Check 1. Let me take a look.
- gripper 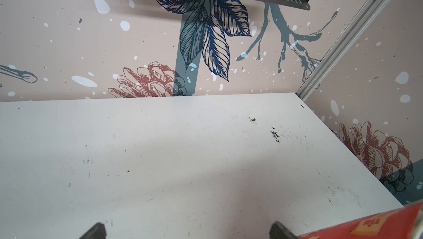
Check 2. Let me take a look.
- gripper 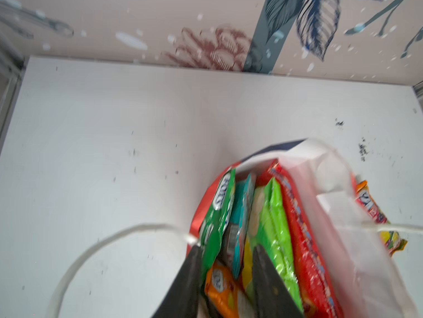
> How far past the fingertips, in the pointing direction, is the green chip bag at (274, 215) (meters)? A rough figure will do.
About 0.10 metres
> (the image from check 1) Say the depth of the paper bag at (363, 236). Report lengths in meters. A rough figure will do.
About 0.17 metres
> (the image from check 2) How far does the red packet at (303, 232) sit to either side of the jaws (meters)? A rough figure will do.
0.09 metres to the right
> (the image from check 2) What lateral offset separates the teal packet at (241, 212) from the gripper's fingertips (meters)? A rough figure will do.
0.03 metres to the right
